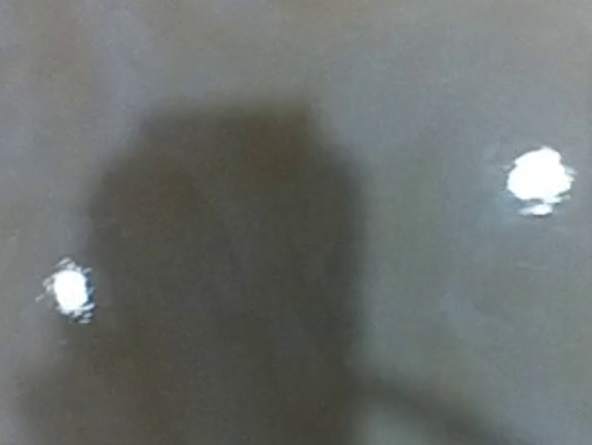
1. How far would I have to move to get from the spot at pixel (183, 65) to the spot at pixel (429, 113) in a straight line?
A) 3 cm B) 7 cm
A
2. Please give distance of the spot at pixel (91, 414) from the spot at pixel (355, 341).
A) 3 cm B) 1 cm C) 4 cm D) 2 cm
C
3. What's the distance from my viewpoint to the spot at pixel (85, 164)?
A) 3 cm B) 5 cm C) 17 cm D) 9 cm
D
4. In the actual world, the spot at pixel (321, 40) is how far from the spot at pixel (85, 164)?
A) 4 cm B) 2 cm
A
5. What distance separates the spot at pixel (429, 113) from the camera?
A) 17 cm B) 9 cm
B
